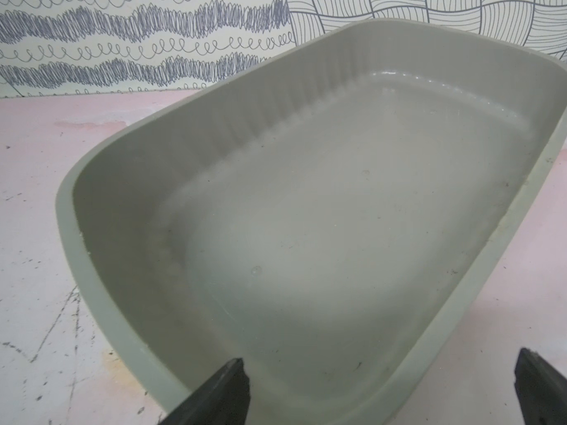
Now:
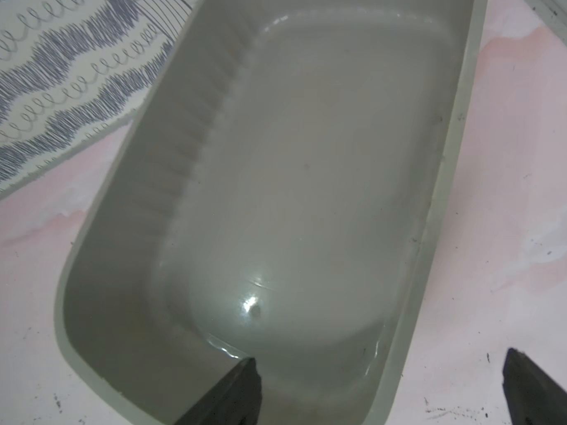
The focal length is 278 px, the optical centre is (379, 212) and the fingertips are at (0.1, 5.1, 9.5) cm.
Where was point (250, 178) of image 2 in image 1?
[305, 163]
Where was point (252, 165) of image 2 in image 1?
[311, 155]
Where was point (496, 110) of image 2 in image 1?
[561, 198]
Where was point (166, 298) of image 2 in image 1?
[171, 222]
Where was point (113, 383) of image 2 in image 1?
[94, 259]
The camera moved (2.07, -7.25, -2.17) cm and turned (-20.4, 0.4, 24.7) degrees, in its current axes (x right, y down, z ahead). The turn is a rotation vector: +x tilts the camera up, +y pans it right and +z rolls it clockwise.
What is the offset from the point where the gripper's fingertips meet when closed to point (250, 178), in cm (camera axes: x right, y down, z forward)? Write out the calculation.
Same point in image 1: (305, 163)
Lens distortion: small
With the camera's turn undone = (305, 163) rotated by (20.4, -0.4, -24.7) degrees = (256, 95)
Disparity in y = 95 - 178 = -83 px
Pixels from centre = 95 - 212 = -117 px
Depth = (focal length * move down - pixels from centre * move ahead) / disparity = (278 * (-7.25) - (-117) * (-2.17)) / (-83) = (-2015.5 - 253.89) / (-83) = -2269.39 / (-83) = 27.3 cm
Right of the camera ~ -12.7 cm
Down from the camera ~ -3.1 cm
From the fingertips = (right, down, depth) - fingertips = (-12.7, -3.1, 27.3) - (0.1, 5.1, 9.5) = (-12.8, -8.2, 17.8) cm
Between the fingers? no
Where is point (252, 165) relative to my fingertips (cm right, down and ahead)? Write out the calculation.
Same point in image 1: (311, 155)
Lens distortion: small
With the camera's turn undone = (311, 155) rotated by (20.4, -0.4, -24.7) degrees = (257, 83)
Disparity in y = 83 - 165 = -82 px
Pixels from centre = 83 - 212 = -129 px
Depth = (focal length * move down - pixels from centre * move ahead) / disparity = (278 * (-7.25) - (-129) * (-2.17)) / (-82) = (-2015.5 - 279.93) / (-82) = -2295.43 / (-82) = 28.0 cm
Right of the camera ~ -12.9 cm
Down from the camera ~ -4.5 cm
From the fingertips = (right, down, depth) - fingertips = (-12.9, -4.5, 28.0) - (0.1, 5.1, 9.5) = (-13.0, -9.6, 18.5) cm
Between the fingers? no
